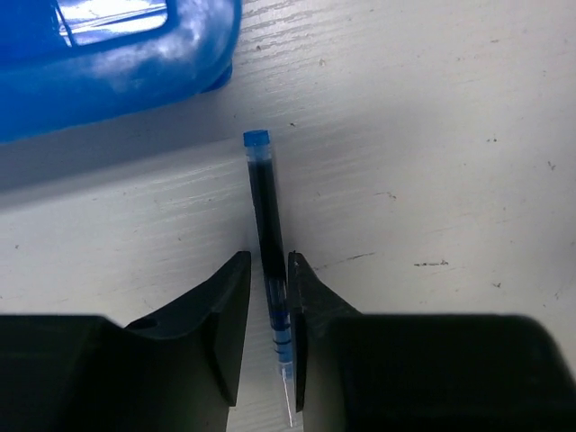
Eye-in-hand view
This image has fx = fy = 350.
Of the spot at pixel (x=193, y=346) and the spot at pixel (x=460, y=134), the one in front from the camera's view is the spot at pixel (x=193, y=346).
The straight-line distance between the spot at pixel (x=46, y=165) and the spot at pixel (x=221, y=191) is 2.6 inches.
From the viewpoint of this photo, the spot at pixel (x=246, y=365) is 6.6 inches away.
